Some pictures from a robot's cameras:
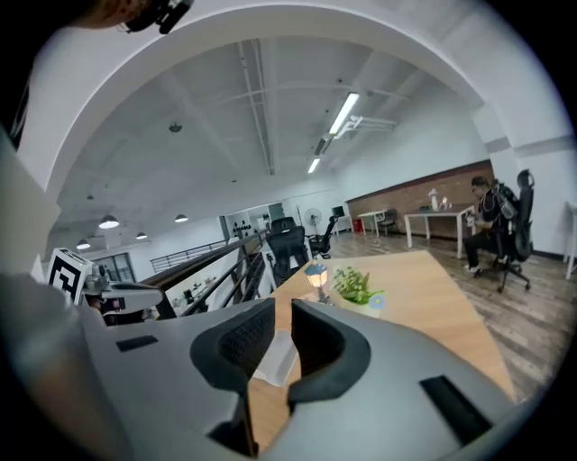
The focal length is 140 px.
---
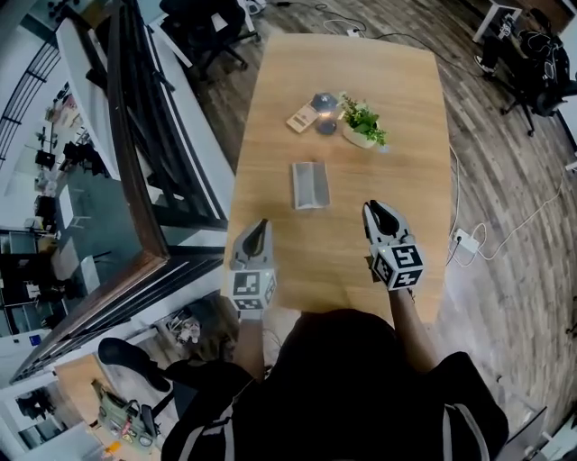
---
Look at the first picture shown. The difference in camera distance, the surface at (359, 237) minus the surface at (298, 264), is 2.4 metres.
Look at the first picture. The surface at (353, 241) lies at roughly 3.9 metres from the camera.
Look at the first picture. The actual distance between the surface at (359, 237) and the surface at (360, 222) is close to 0.9 metres.
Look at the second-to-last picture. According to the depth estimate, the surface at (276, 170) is 5.1 metres from the camera.
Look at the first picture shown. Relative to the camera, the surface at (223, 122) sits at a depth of 2.2 metres.
